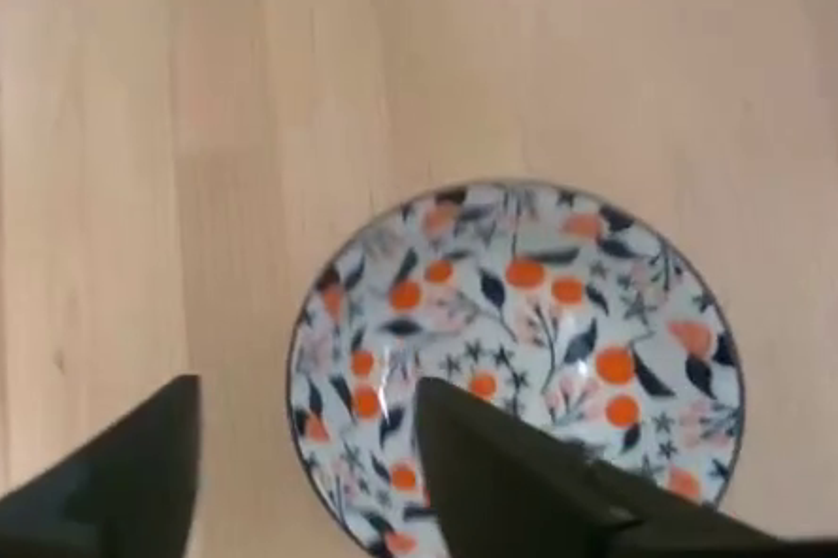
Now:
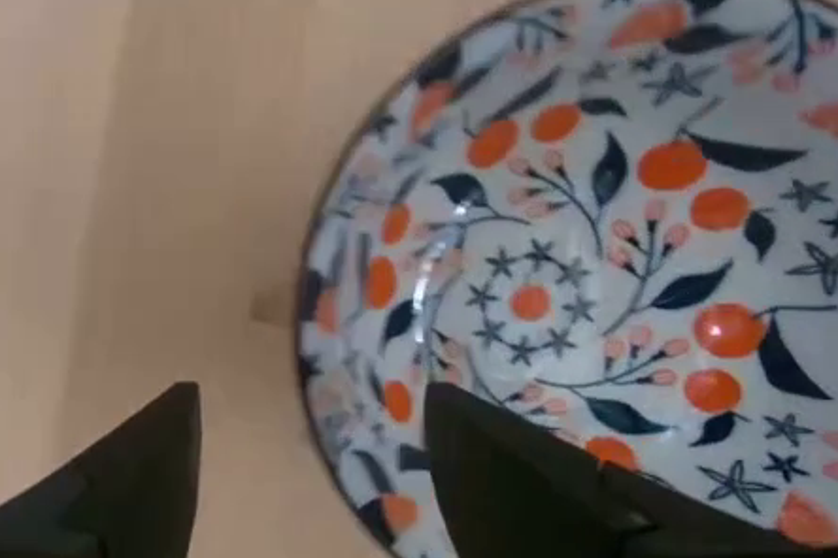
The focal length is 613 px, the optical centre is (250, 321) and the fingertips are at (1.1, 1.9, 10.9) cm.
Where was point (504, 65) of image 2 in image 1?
[370, 262]
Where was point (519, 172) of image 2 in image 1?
[435, 304]
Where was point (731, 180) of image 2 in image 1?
[561, 271]
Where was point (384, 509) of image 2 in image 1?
[387, 544]
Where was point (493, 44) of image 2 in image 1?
[354, 257]
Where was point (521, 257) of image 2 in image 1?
[462, 356]
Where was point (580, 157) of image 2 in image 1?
[468, 284]
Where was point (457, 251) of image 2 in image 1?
[416, 365]
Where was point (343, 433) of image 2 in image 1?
[344, 499]
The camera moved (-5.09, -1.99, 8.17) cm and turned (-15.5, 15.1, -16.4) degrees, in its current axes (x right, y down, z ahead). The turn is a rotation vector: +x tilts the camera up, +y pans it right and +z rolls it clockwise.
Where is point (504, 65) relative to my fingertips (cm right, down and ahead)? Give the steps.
Match in image 1: (370, 262)
Lens distortion: small
Without the rotation = (370, 262) rotated by (15.5, -15.1, 16.4) degrees = (247, 106)
Shift in x = 247 - 504 = -257 px
Pixels from centre = 247 - 250 = -3 px
Depth = (focal length · move right - pixels from centre · move ahead) / shift = (613 · (-5.09) - (-3) · 8.17) / (-257) = (-3120.17 - (-24.51)) / (-257) = -3095.66 / (-257) = 12.0 cm
Right of the camera = (x - centre x) · depth / focal length = (504 - 250) · 12.0 / 613 = 5.0 cm
Down from the camera = (y - centre y) · depth / focal length = (65 - 321) · 12.0 / 613 = -5.0 cm
From the fingertips = (right, down, depth) - fingertips = (5.0, -5.0, 12.0) - (1.1, 1.9, 10.9) = (3.9, -6.9, 1.1) cm
Would closing now pinch that exact spot? no
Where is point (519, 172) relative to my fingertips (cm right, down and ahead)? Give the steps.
Match in image 1: (435, 304)
Lens distortion: small
Without the rotation = (435, 304) rotated by (15.5, -15.1, 16.4) degrees = (294, 169)
Shift in x = 294 - 519 = -225 px
Pixels from centre = 294 - 250 = 44 px
Depth = (focal length · move right - pixels from centre · move ahead) / shift = (613 · (-5.09) - 44 · 8.17) / (-225) = (-3120.17 - 359.48) / (-225) = -3479.65 / (-225) = 15.5 cm
Right of the camera = (x - centre x) · depth / focal length = (519 - 250) · 15.5 / 613 = 6.8 cm
Down from the camera = (y - centre y) · depth / focal length = (172 - 321) · 15.5 / 613 = -3.8 cm
From the fingertips = (right, down, depth) - fingertips = (6.8, -3.8, 15.5) - (1.1, 1.9, 10.9) = (5.7, -5.7, 4.6) cm
Would closing now pinch that exact spot? no
